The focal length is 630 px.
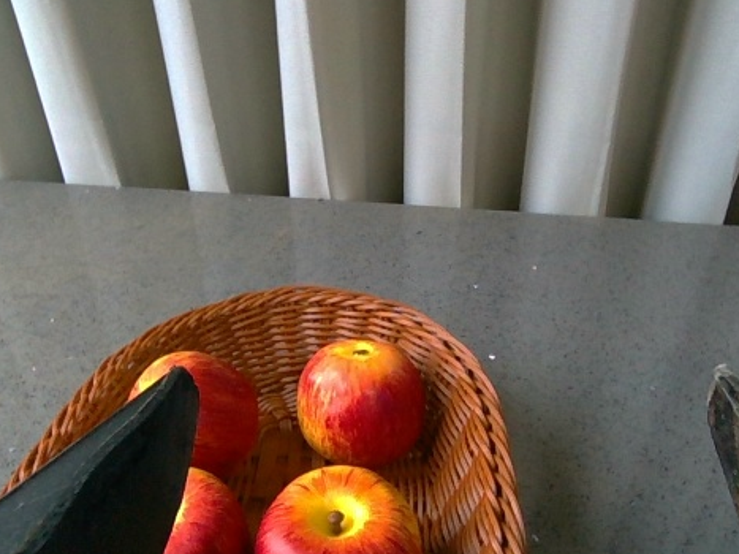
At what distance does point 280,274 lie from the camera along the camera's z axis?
1.935 feet

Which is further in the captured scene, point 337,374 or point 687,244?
point 687,244

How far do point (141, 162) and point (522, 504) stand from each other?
60.1 cm

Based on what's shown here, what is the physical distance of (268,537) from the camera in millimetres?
268

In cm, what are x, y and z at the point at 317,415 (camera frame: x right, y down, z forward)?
(-2.8, 7.6, 35.0)

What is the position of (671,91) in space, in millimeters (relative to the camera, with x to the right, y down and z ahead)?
(304, -187, 617)

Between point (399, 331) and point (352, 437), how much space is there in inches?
3.50

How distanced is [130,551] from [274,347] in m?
0.36

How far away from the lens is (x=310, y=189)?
0.71m

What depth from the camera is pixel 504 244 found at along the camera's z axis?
631mm

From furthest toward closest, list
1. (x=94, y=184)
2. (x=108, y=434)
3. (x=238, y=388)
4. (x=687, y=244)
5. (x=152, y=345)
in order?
(x=94, y=184)
(x=687, y=244)
(x=152, y=345)
(x=238, y=388)
(x=108, y=434)

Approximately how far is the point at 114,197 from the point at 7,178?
0.535 feet

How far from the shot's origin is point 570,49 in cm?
57.9

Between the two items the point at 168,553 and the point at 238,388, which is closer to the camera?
the point at 168,553

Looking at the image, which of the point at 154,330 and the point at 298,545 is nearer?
the point at 298,545

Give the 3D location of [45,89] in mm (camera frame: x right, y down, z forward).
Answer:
(-354, -205, 691)

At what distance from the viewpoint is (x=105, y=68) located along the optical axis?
680 mm

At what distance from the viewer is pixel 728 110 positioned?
582 mm

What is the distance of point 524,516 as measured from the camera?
36.6 centimetres

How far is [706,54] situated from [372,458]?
1.609 ft

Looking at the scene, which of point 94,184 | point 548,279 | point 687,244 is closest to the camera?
point 548,279

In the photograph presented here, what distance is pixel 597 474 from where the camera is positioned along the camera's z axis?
1.276 feet

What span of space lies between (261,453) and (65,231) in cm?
41.1
